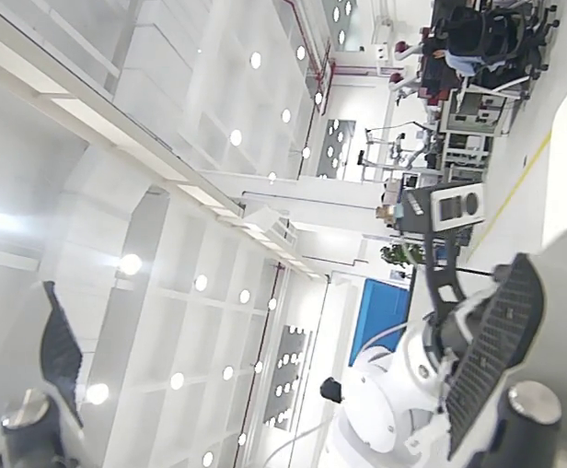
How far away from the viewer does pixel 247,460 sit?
~7.36 m
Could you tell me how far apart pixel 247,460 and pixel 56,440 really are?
~8.21 m
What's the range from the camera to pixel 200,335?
~6.26 m
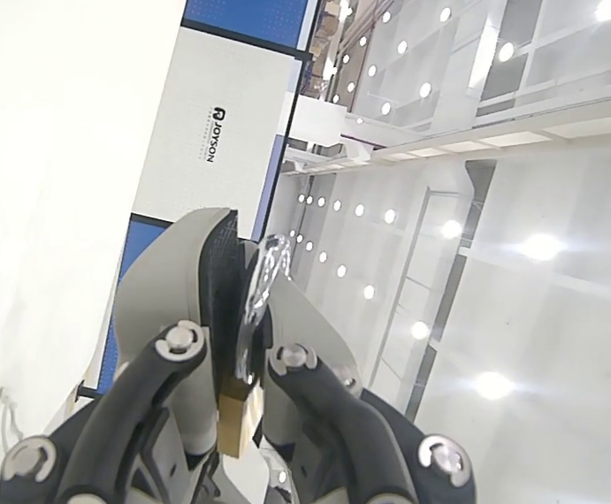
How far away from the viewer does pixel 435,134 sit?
~8.18 m
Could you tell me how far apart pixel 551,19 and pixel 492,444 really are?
~6.65 m
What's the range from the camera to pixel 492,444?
~7.16 m
